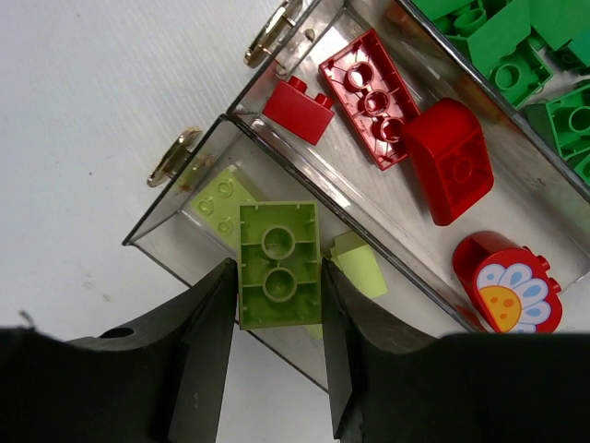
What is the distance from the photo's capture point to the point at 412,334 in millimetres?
76

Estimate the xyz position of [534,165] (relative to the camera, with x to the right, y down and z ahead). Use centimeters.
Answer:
(11.6, -3.0, 17.4)

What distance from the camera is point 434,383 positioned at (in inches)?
1.49

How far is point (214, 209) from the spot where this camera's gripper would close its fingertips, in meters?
0.077

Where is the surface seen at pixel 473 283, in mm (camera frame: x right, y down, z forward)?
(99, 32, 200)

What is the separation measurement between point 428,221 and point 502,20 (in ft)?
0.367

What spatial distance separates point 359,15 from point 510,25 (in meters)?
0.074

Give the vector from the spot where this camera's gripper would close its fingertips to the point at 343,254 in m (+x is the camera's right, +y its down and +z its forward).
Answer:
(0.033, -0.001, 0.051)

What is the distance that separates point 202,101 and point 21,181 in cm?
13.2

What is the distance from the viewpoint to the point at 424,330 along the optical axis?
248mm

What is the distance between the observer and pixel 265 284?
13.4 centimetres

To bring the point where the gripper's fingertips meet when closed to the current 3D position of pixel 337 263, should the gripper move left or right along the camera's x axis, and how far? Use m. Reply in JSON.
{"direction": "right", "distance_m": 0.030}

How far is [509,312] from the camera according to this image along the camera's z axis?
202mm

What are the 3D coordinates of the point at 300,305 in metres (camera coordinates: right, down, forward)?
(0.002, 0.030, 0.135)

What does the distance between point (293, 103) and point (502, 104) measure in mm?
92

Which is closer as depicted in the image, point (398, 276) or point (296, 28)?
point (296, 28)

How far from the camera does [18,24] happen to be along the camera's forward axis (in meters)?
0.206

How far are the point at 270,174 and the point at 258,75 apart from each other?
0.270 ft

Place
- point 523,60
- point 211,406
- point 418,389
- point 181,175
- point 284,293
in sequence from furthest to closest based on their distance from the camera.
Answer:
point 523,60 > point 181,175 > point 284,293 > point 211,406 > point 418,389

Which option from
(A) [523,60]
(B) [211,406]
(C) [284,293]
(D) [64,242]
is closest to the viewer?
(B) [211,406]

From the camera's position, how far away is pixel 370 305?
0.096m

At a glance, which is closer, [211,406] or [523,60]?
[211,406]

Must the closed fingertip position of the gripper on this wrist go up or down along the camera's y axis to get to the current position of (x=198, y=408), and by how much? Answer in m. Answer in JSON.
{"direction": "down", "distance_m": 0.026}

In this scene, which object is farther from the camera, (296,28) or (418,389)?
(296,28)

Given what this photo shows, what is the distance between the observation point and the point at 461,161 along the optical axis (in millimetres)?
182

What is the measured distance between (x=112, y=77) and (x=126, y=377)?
0.698 feet

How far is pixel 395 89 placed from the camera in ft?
0.606
